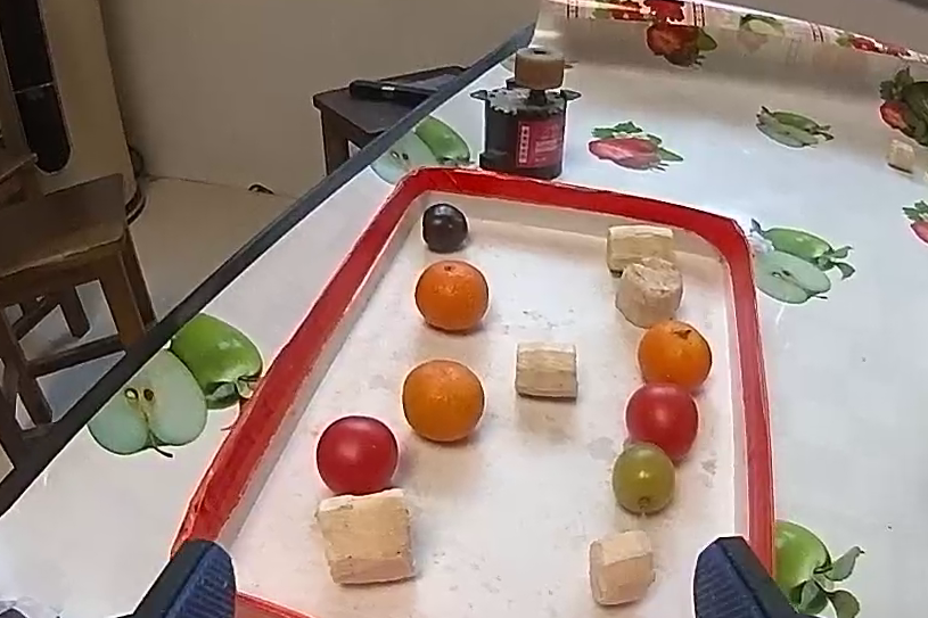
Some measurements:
Input: Which is wider in real life, the beige crumbly block @ [361, 528] or the shallow red-rimmed tray @ [494, 616]?
Output: The shallow red-rimmed tray.
Input: Relative to where the small beige cube @ [633, 240] is, is the shallow red-rimmed tray @ [494, 616] closer to the lens or farther from it?
Output: Closer.
Input: To bring the beige crumbly block @ [361, 528] to the small beige cube @ [633, 240], is the motion to the right or to the left in the image?
Output: Right.
Input: Horizontal direction for moving the small beige block @ [621, 565] to the beige crumbly block @ [361, 528]? (left/right)
Output: Left.
